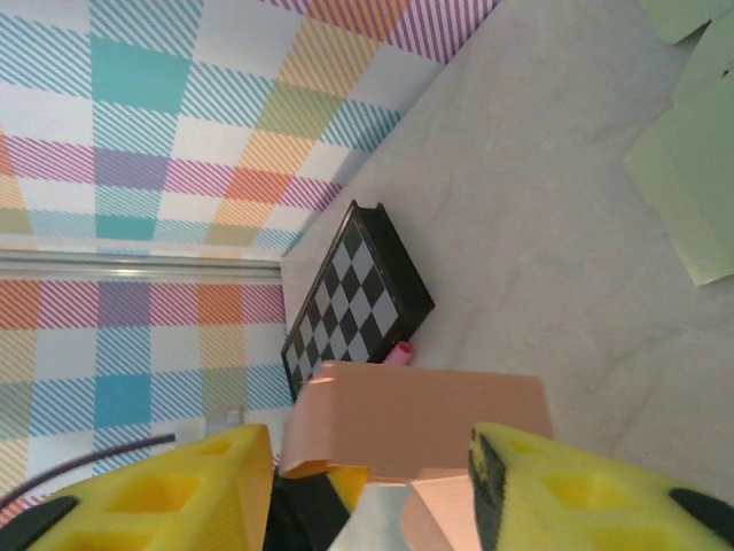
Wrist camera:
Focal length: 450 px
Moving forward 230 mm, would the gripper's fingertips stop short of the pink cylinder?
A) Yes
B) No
A)
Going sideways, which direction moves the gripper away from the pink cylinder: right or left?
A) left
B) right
A)
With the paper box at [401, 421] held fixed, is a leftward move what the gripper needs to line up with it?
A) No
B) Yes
A)
